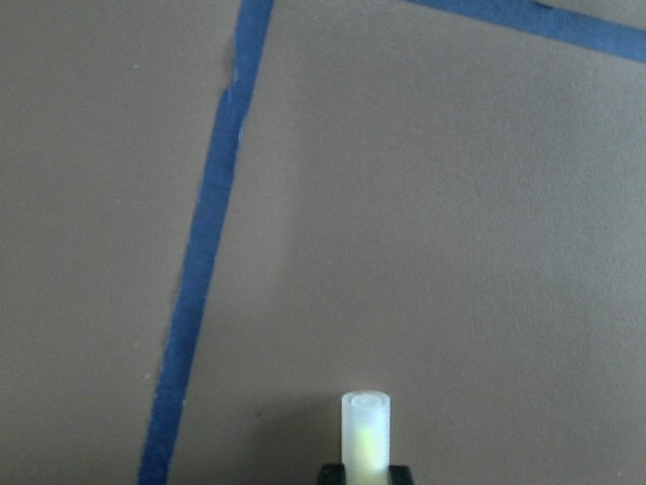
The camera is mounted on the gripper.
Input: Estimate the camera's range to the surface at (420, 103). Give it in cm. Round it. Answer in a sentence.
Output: From where the picture was taken, the surface at (420, 103) is about 15 centimetres away.
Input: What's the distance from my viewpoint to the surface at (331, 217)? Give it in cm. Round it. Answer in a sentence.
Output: The range from the camera to the surface at (331, 217) is 15 centimetres.
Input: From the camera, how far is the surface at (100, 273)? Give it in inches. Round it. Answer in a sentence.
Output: The z-distance from the camera to the surface at (100, 273) is 6 inches.
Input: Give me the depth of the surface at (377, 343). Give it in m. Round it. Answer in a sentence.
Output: The depth of the surface at (377, 343) is 0.16 metres.
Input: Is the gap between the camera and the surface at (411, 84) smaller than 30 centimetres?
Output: yes
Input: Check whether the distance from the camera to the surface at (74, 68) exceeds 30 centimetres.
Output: no
